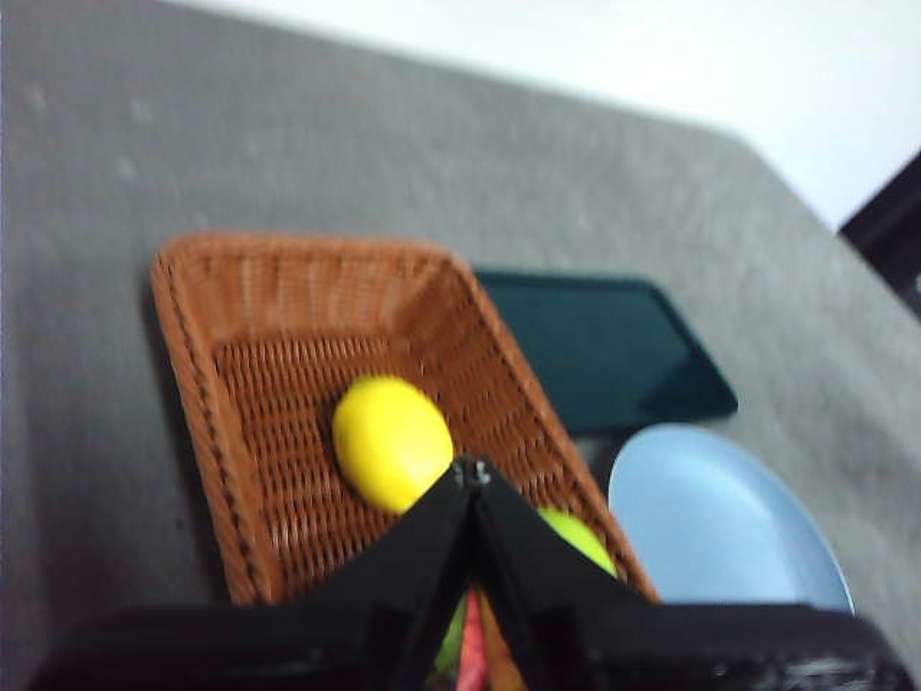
Q1. My fingers vs the wicker basket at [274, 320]: how far apart, left to right? [mm]
A1. Left by 120 mm

Q2. Left or right of the gripper: the lemon at [392, 438]?
A2. Left

Q3. Looking down the gripper's axis, how far ahead of the tips is the lemon at [392, 438]? [mm]
A3. 175 mm

Q4. How far is the wicker basket in front of your fingers, counting only the gripper's forward direction? [mm]
A4. 262 mm

